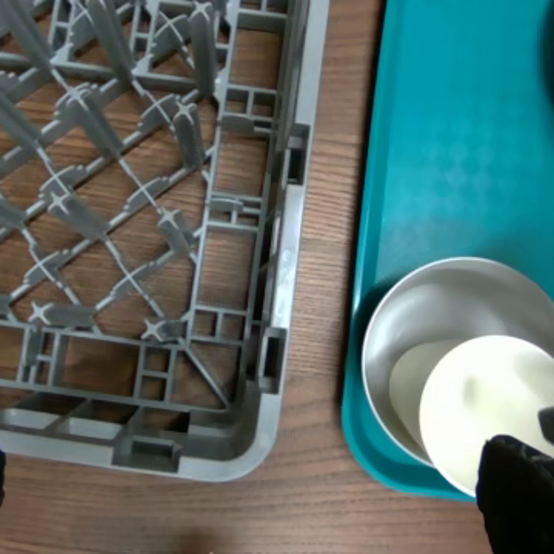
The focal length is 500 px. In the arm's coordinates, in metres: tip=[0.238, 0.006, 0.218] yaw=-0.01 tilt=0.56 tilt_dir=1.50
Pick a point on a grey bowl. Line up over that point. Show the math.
Grey bowl: at (465, 299)
Going straight down, the gripper lands at: (227, 369)
Offset right in the image ≈ 0.148 m
Offset up in the image ≈ 0.045 m
Image right, in the arm's axes = (cos(yaw), sin(yaw)) = (cos(-0.01), sin(-0.01)) = (1.000, -0.010)
Image up, in the arm's axes = (-sin(yaw), cos(yaw)) = (0.010, 1.000)
Move = offset right * image right + offset up * image up = 0.148 * (1.000, -0.010) + 0.045 * (0.010, 1.000) = (0.148, 0.044) m
Target = tip + move = (0.238, 0.006) + (0.148, 0.044) = (0.386, 0.050) m
Length of the move = sqrt(0.148^2 + 0.044^2) = 0.154 m
Lined up to begin with (within 0.02 m)? 0.154 >= 0.02, so no
